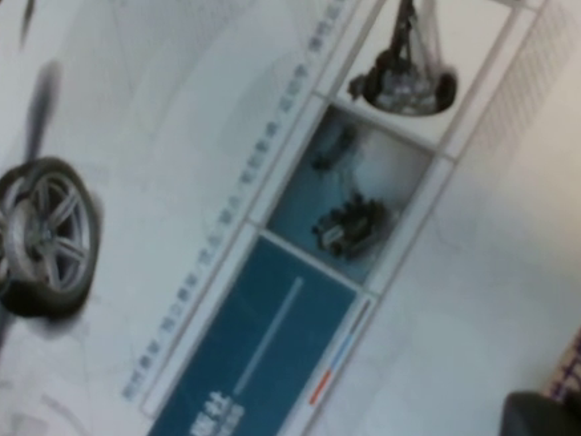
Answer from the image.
The camera is separated from the cover located at (x=149, y=233) by 16.0 centimeters.
In this photo, of the point at (x=133, y=180) and the point at (x=556, y=435), the one closer to the camera is the point at (x=556, y=435).
The depth of the point at (x=536, y=85) is 13.7 centimeters.
The point at (x=192, y=75) is at a depth of 16.1 centimeters.
The camera is separated from the point at (x=136, y=136) by 16.3 centimeters.
